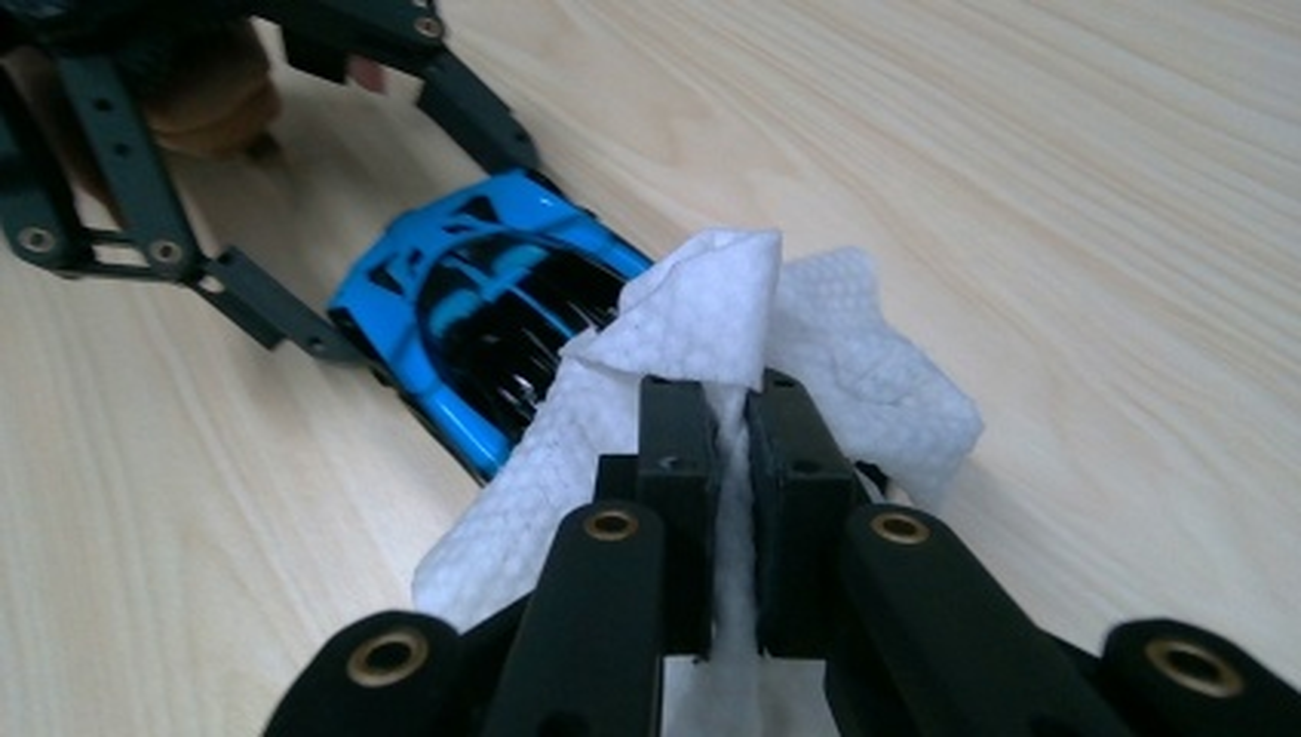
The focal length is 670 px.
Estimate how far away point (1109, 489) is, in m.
0.139
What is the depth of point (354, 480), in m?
0.165
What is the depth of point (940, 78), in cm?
21.2
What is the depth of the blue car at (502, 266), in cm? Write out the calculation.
Actual size: about 6.5 cm
Edge pixels: (403, 398), (557, 195)
Size in pixels = sqrt((557 - 403)^2 + (398 - 195)^2) = 255 px
Depth = focal length * actual size / size in pixels = 670 * 6.5 / 255 = 17.1 cm
